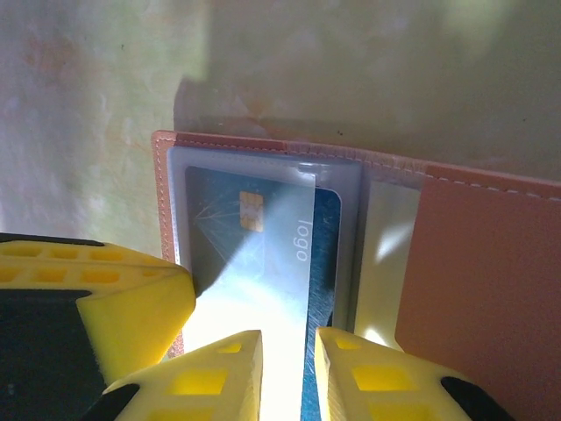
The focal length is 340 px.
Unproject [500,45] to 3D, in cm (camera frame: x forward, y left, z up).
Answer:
(6.7, -4.3, 3.3)

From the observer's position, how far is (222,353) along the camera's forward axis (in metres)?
0.075

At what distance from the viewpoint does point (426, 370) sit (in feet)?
0.216

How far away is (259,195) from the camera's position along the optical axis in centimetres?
9.4

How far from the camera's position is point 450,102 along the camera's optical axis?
0.245 feet

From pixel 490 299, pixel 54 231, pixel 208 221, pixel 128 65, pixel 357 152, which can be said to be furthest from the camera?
pixel 54 231

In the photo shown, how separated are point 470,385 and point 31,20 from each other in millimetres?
235

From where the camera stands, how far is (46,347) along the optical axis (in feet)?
0.266

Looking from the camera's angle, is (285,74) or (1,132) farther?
(1,132)

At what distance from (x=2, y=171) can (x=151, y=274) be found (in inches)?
8.89

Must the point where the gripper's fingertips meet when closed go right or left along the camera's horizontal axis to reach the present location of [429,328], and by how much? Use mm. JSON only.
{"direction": "right", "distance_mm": 31}

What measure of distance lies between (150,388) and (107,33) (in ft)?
0.458

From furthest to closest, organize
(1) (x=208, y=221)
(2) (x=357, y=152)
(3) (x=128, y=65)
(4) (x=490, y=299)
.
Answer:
(3) (x=128, y=65) > (1) (x=208, y=221) > (2) (x=357, y=152) > (4) (x=490, y=299)

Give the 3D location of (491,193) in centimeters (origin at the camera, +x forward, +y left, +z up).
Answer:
(6.2, -3.8, 0.3)

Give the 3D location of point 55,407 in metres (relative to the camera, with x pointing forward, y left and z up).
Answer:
(0.084, 0.057, -0.049)

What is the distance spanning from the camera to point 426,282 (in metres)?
0.074

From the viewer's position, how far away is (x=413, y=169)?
0.080m

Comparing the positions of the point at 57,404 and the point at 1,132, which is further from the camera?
the point at 1,132

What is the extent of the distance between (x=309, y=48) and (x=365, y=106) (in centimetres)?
2.2

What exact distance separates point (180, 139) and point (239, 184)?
43mm

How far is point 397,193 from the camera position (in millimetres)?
83

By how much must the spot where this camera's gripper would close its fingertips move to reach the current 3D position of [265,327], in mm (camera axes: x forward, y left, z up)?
(13, 7, 0)

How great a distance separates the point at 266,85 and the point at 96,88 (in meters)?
0.097

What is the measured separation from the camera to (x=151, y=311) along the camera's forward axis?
100mm

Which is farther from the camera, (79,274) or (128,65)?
(128,65)

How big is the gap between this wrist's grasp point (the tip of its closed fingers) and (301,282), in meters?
0.017

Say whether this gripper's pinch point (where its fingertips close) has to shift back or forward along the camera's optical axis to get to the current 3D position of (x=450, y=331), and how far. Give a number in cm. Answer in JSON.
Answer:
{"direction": "back", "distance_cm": 2.0}
